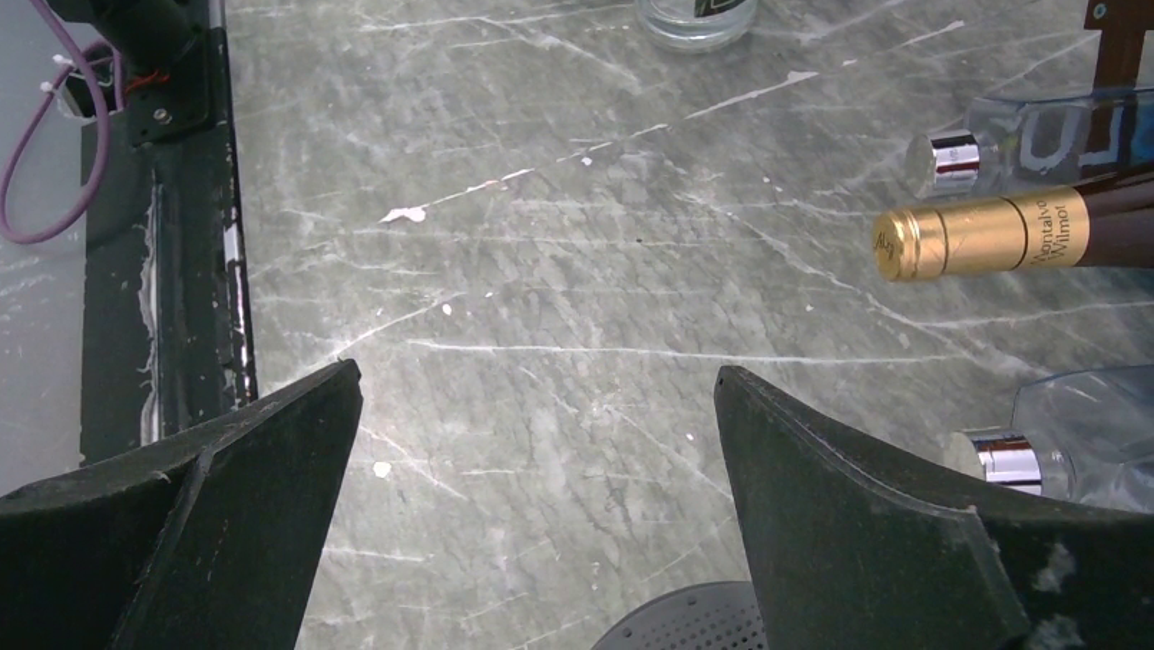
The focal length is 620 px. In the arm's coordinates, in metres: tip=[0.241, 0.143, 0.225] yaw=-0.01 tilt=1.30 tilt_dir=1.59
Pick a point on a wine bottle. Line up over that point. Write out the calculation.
Wine bottle: at (1080, 225)
Spot straight below the gripper: (601, 497)
Offset right in the image ≈ 0.180 m
Offset up in the image ≈ 0.068 m
Image right, in the arm's axes = (cos(yaw), sin(yaw)) = (cos(-0.01), sin(-0.01)) = (1.000, -0.010)
Image up, in the arm's axes = (-sin(yaw), cos(yaw)) = (0.010, 1.000)
Move = offset right · image right + offset up · image up = 0.180 · (1.000, -0.010) + 0.068 · (0.010, 1.000) = (0.181, 0.066) m
Goal = tip + move = (0.241, 0.143) + (0.181, 0.066) = (0.422, 0.209) m
Distance to move = √(0.181² + 0.066²) = 0.193 m
Lined up already (within 0.02 m)? 0.193 ≥ 0.02, so no
